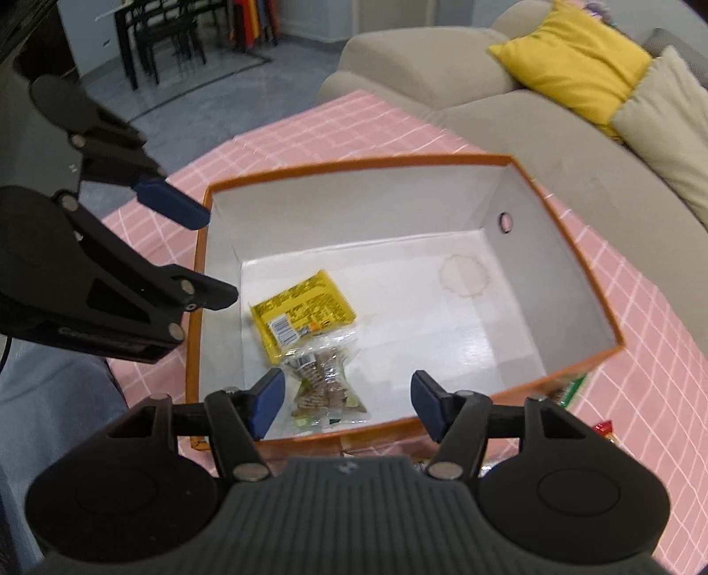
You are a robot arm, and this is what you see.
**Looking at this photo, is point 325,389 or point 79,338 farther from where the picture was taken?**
I'd go with point 325,389.

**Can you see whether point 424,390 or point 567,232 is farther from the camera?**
Point 567,232 is the more distant one.

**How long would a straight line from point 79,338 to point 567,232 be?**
The distance is about 31.3 centimetres.

